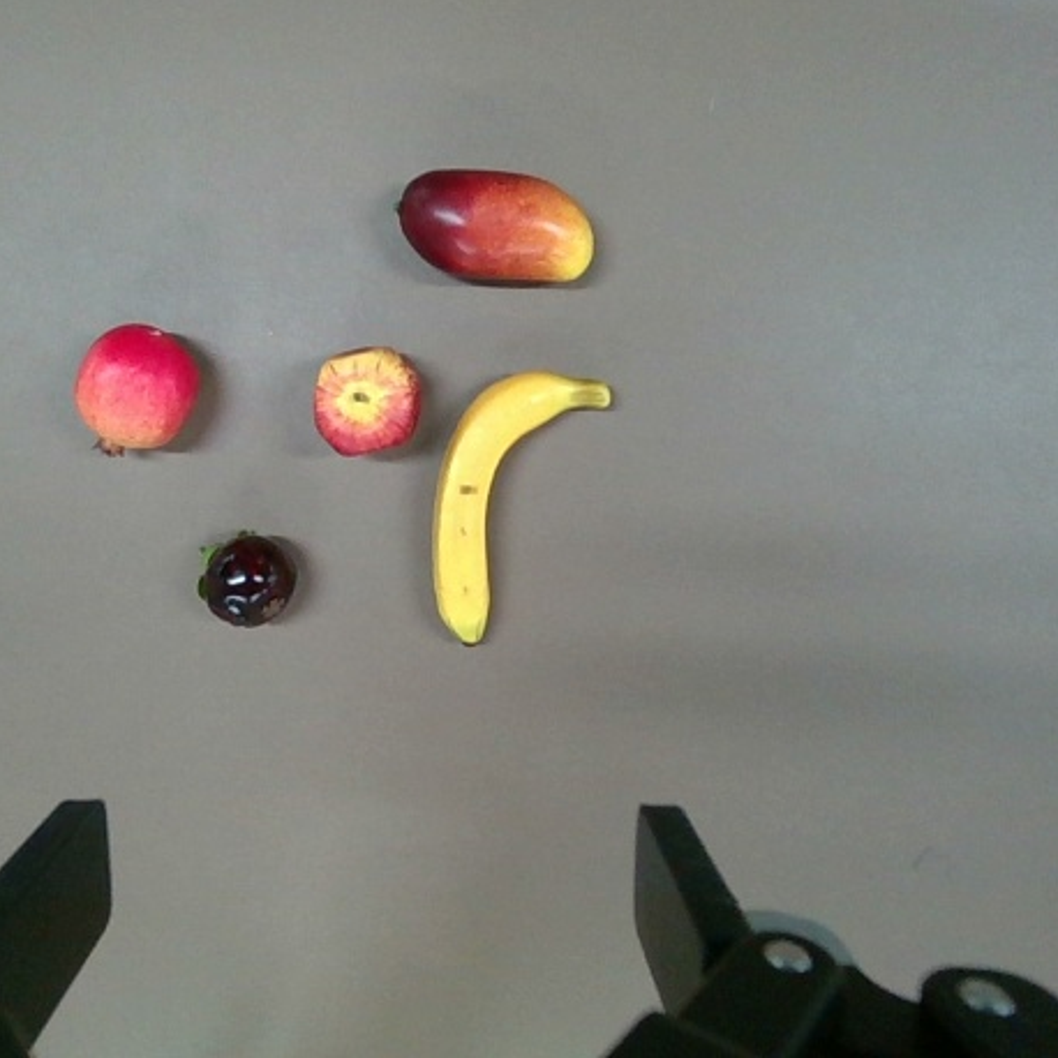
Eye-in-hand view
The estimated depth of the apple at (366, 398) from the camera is 540 mm.
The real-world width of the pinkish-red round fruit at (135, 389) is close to 76 mm.
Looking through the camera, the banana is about 563 mm away.
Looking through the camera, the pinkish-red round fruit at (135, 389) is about 545 mm away.
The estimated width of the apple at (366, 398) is 64 mm.
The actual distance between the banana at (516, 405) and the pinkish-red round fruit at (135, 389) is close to 235 mm.
